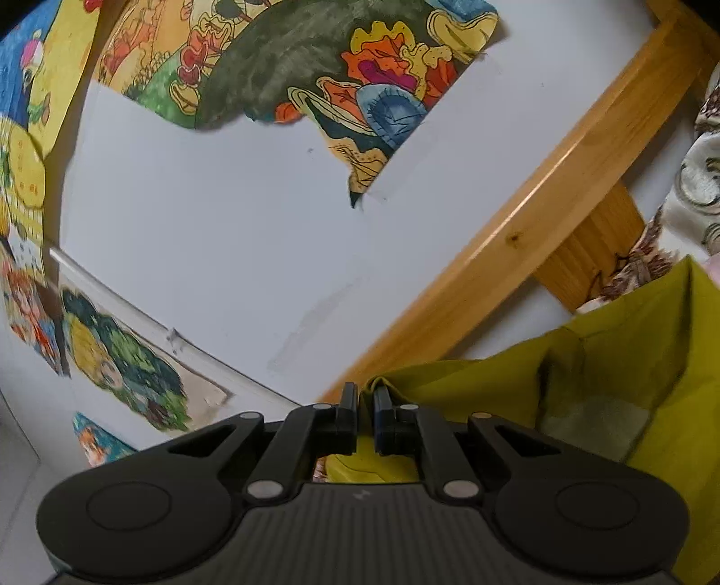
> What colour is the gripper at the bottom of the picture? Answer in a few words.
Black
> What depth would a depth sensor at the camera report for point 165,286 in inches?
Depth: 14.3 in.
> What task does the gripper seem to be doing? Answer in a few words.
Handling a piece of cloth
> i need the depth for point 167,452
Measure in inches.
It's about 2.5 in away.
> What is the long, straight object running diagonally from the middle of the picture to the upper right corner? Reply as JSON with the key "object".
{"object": "wooden beam"}
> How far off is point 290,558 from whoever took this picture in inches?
Roughly 1.5 in from the viewpoint.
